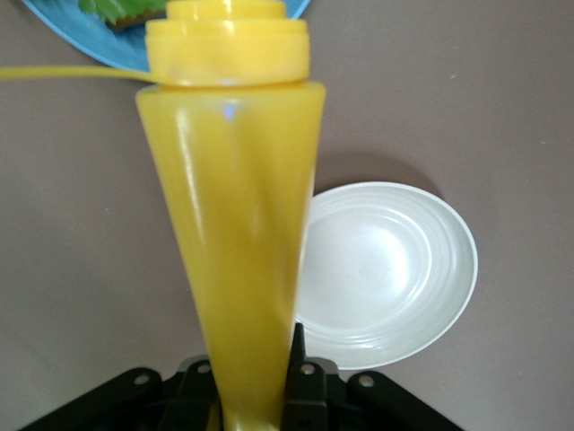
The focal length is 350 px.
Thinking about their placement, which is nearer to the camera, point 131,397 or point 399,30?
point 131,397

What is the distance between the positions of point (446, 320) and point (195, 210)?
306 mm

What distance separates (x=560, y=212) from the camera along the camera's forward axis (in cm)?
30.9

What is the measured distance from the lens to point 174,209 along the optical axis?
0.325 feet

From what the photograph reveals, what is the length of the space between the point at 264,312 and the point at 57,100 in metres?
0.248

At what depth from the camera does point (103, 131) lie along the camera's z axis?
10.40 inches

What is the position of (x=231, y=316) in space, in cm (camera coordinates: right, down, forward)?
(-1.7, 3.0, 10.4)

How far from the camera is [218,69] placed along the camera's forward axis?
8.7 centimetres

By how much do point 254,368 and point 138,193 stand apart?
0.728 feet

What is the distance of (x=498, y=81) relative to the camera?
26.0 cm

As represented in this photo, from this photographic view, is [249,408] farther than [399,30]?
No

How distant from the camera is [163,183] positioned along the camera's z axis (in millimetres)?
99

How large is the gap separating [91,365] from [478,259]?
0.409 metres

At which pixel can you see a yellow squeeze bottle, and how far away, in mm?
(239, 224), 96 mm

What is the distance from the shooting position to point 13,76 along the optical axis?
24.4 cm

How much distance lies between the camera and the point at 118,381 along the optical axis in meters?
0.109

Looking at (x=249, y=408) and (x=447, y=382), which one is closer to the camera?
(x=249, y=408)

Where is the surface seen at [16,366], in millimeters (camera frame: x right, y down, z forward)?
(-286, 157, 362)
